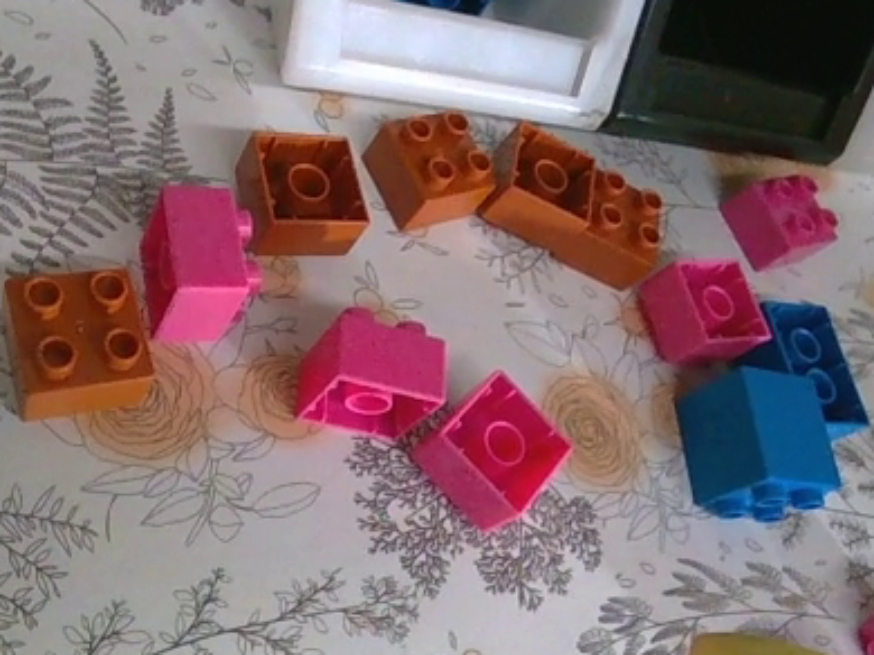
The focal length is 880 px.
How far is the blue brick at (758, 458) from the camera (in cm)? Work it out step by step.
Actual size: about 5.2 cm
Opposite edges: (733, 370), (776, 521)
Size in pixels = sqrt((776 - 733)^2 + (521 - 370)^2) = 157 px
Distance = focal length * actual size / size in pixels = 880 * 5.2 / 157 = 29.1 cm
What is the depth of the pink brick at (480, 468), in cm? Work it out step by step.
Actual size: about 3.6 cm
Opposite edges: (449, 499), (540, 413)
Size in pixels = sqrt((540 - 449)^2 + (499 - 413)^2) = 125 px
Distance = focal length * actual size / size in pixels = 880 * 3.6 / 125 = 25.3 cm
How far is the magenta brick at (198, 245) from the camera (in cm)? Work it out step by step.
Actual size: about 4.1 cm
Opposite edges: (195, 187), (205, 340)
Size in pixels = sqrt((205 - 195)^2 + (340 - 187)^2) = 153 px
Distance = focal length * actual size / size in pixels = 880 * 4.1 / 153 = 23.6 cm
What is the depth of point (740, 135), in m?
0.333
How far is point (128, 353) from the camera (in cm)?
21.6
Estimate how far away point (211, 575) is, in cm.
22.3
